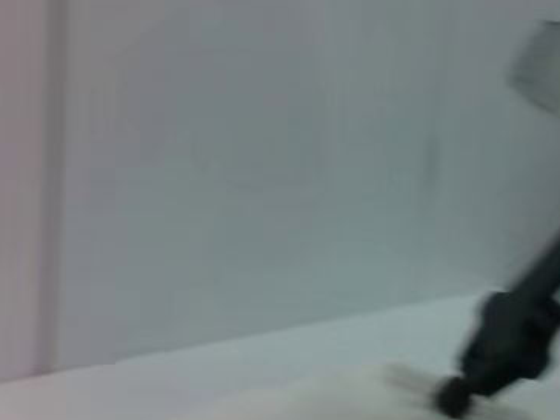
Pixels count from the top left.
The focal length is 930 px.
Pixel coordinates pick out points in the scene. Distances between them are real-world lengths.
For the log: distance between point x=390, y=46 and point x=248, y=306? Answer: About 0.246 metres, straight-line.
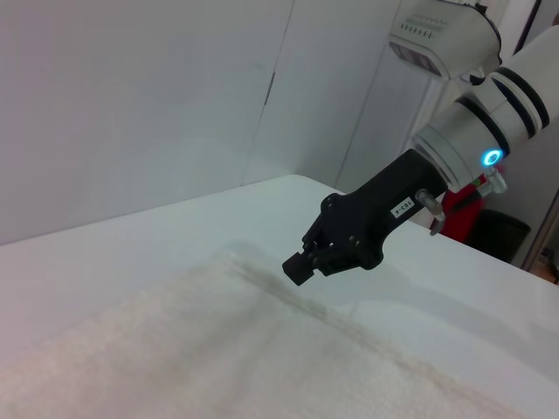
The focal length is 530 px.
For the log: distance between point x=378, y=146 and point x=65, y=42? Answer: About 0.834 metres, straight-line.
